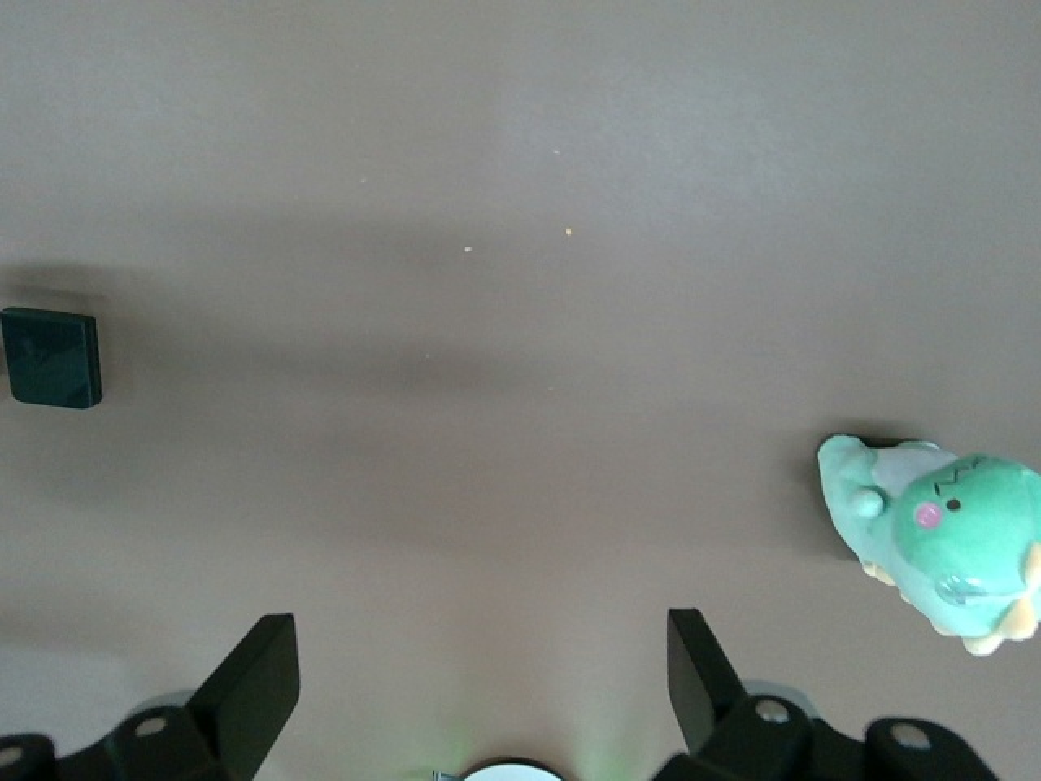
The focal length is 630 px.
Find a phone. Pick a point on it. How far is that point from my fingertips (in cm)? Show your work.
Where the fingertips would meet: pixel (483, 622), depth: about 16.4 cm
Phone: pixel (52, 360), depth: about 54.3 cm
Forward = object depth - fingertip depth = 54.3 - 16.4 = 37.9 cm
Right of the fingertips: about -40.0 cm
Down from the fingertips: about -8.8 cm
Total distance = sqrt(forward^2 + right^2 + down^2) = sqrt(37.9^2 + (-40.0)^2 + (-8.8)^2) = 55.8 cm
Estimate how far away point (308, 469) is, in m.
0.587
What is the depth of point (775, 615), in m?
0.613
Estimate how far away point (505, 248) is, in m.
0.515
